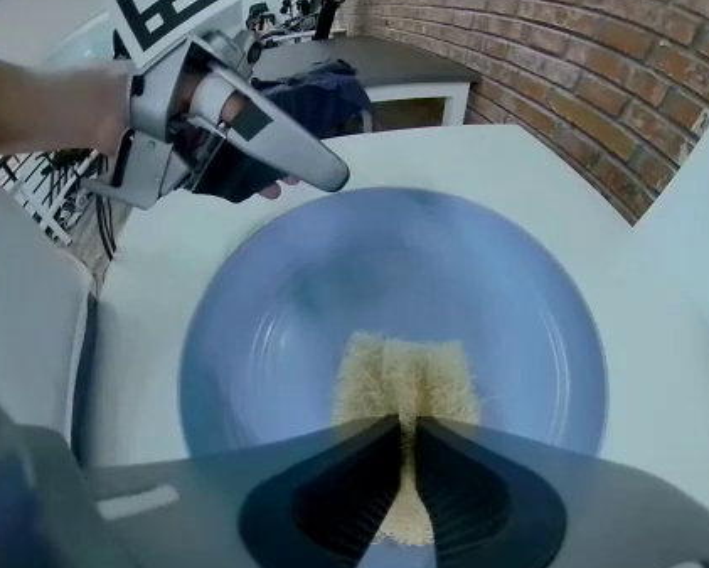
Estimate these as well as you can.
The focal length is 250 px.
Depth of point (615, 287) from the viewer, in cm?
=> Maybe 15.4 centimeters.
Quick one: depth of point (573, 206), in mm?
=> Point (573, 206) sits about 213 millimeters away.
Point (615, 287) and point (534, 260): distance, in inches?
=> They're about 4.3 inches apart.
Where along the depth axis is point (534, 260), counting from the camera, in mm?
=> Roughly 147 millimeters.
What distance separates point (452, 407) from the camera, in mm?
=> Depth: 108 millimeters.
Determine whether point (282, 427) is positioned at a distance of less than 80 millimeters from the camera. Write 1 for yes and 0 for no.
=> 0
